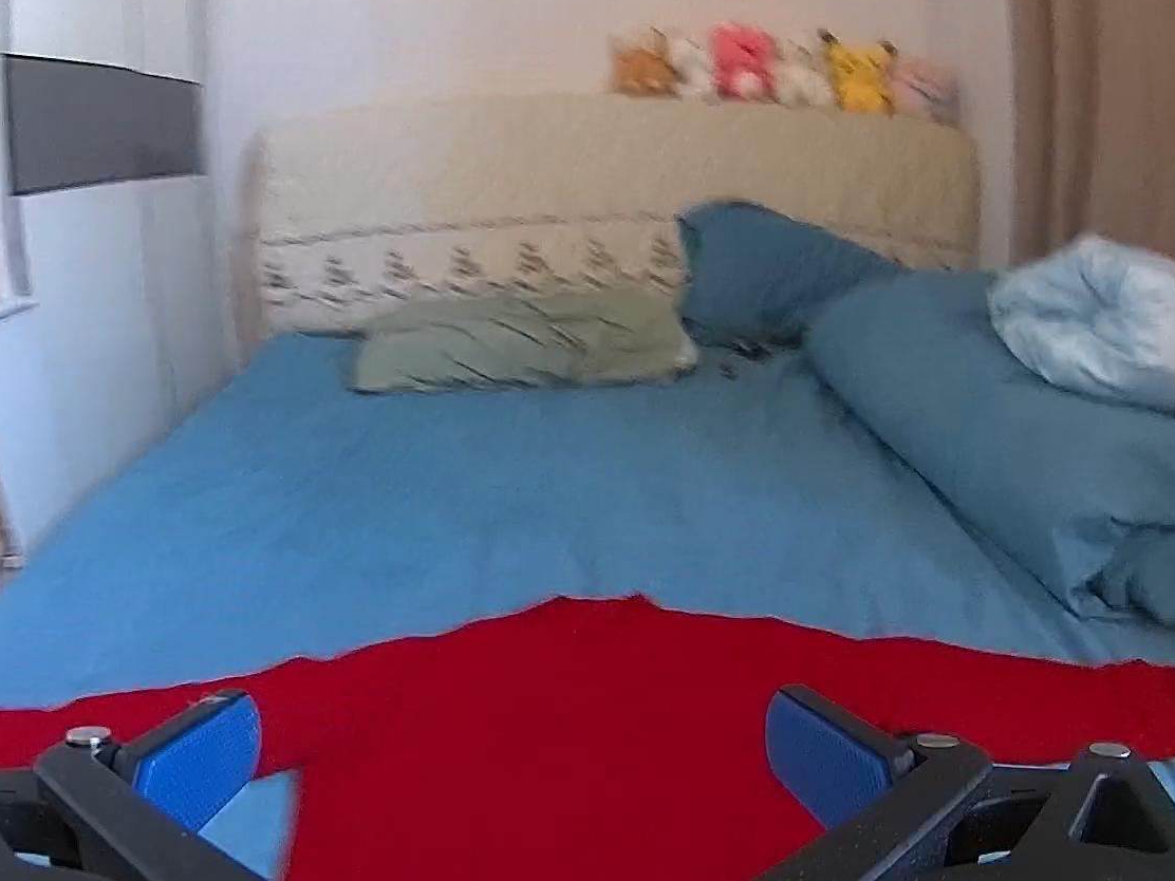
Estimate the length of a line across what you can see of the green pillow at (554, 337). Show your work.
Physical span ≈ 61.2 cm
Opposite edges: (361, 346), (684, 332)
Apparent span = √((684 - 361)² + (346 - 332)²) = 323 px
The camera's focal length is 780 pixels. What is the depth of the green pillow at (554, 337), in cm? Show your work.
Distance = focal length · physical span / apparent span = 780 · 61.2 / 323 = 147.8 cm
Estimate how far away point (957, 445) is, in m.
0.847
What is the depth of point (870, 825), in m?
0.075
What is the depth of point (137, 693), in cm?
61.5
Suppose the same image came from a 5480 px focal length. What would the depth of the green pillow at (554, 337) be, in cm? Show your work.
Distance = focal length · physical span / apparent span = 5480 · 61.2 / 323 = 1038.3 cm
